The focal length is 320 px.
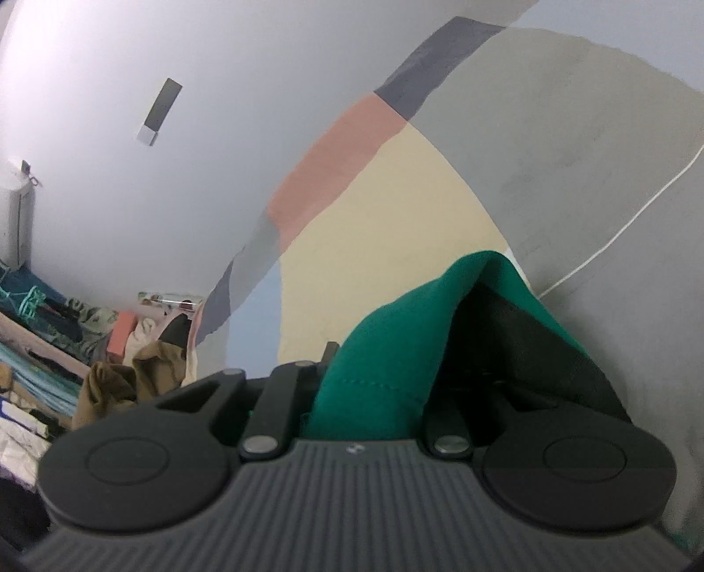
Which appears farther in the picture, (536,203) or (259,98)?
(259,98)

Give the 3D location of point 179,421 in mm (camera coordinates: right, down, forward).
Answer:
(-37, 30, 55)

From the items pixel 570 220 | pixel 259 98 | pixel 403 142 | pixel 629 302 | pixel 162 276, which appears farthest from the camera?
pixel 162 276

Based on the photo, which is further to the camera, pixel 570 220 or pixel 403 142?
pixel 403 142

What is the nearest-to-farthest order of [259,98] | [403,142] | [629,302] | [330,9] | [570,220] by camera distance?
[629,302] < [570,220] < [403,142] < [330,9] < [259,98]

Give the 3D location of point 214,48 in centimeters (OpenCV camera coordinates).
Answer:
(-58.5, -93.2, 99.7)

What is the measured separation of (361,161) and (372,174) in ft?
0.129

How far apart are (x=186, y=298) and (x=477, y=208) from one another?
1956 mm

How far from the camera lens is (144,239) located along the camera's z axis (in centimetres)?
150.9

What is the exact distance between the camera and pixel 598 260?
109mm

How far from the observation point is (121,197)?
52.20 inches

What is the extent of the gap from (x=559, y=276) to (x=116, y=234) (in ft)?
6.464

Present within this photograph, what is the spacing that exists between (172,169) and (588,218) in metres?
1.619

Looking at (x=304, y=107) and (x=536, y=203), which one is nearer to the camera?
(x=536, y=203)

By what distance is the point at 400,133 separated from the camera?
0.296 meters

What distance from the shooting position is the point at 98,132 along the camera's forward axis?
1082mm

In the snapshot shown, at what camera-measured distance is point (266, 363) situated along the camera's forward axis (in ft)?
1.001

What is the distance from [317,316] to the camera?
26.7cm

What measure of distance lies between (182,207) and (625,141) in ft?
5.579

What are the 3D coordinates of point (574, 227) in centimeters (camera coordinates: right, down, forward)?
(9.7, -2.3, 12.3)

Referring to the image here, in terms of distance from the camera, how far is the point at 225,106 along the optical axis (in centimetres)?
117.7

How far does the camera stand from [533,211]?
145mm

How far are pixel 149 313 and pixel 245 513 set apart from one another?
215.3cm
